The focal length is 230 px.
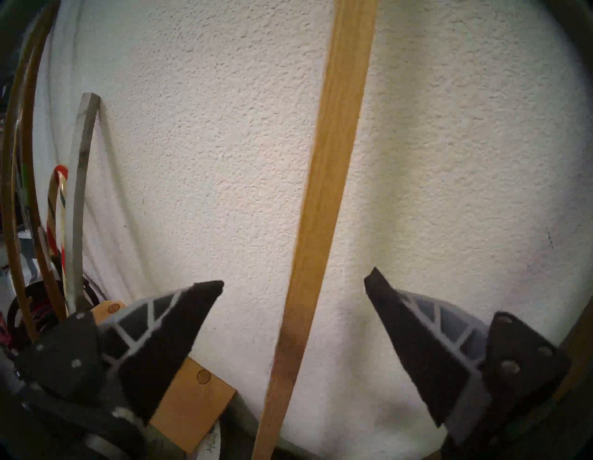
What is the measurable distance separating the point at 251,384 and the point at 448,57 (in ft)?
1.49

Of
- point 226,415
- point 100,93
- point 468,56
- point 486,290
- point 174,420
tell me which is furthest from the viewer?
point 226,415

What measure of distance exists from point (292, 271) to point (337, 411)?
0.954 ft

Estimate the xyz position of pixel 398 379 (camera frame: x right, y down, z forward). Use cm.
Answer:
(10.8, 15.9, 20.9)

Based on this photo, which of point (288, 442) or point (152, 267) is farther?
point (288, 442)

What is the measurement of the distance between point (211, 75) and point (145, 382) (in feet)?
0.68

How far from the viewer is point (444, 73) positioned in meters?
0.11

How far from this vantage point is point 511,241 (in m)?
0.13

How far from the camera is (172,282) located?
319 millimetres

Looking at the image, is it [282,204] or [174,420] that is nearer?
[282,204]

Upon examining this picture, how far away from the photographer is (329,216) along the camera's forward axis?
100mm

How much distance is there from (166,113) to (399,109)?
210 mm

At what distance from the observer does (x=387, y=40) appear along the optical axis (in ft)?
0.39

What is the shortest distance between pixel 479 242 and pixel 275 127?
16.6cm

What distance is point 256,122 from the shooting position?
0.569ft

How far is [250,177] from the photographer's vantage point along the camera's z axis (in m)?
0.19

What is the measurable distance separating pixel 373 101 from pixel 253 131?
0.306 ft

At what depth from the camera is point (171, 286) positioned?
1.069 ft

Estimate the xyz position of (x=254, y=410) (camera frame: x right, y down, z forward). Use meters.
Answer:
(-0.074, 0.353, 0.384)

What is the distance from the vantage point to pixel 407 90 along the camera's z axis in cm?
12.5

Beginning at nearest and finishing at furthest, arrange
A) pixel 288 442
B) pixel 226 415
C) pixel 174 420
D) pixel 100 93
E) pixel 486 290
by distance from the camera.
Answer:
1. pixel 486 290
2. pixel 100 93
3. pixel 174 420
4. pixel 288 442
5. pixel 226 415

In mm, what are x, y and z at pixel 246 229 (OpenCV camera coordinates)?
(-45, 4, 218)

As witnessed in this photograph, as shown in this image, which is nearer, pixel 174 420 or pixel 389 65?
pixel 389 65
